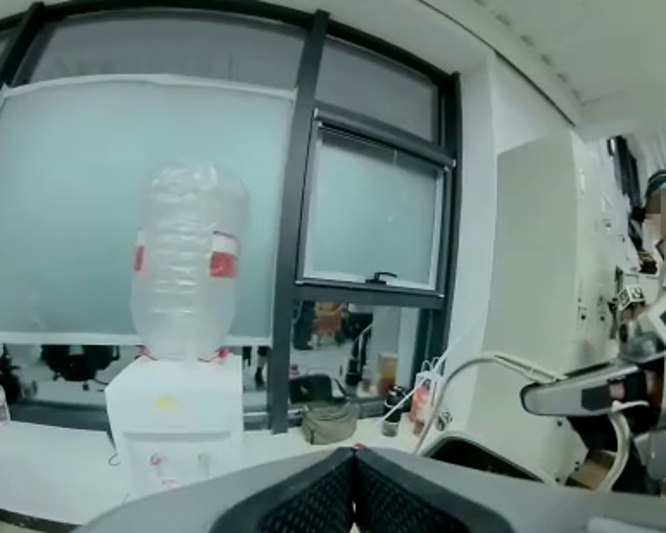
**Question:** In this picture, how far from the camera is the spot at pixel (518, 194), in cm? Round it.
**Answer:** 109 cm.

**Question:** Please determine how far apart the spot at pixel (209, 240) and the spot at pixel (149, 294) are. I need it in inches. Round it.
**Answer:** 7 in.

